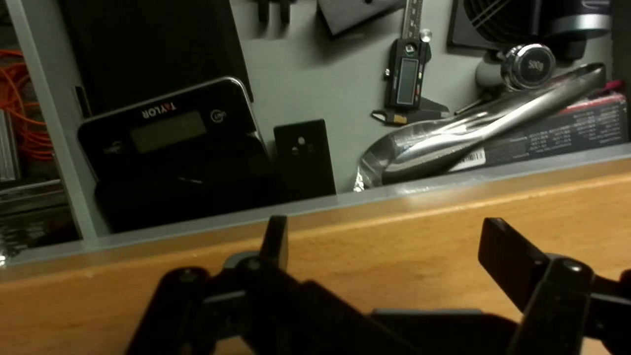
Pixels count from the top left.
When the spot at pixel (334, 72) and the wooden worktop @ (379, 275) are compared by camera distance, the farther is the spot at pixel (334, 72).
In the comparison between the spot at pixel (200, 217) and the spot at pixel (356, 286), the closer to the camera is the spot at pixel (356, 286).
Compared with the spot at pixel (360, 241), the spot at pixel (138, 92) is farther from the lens by 9.8 cm.
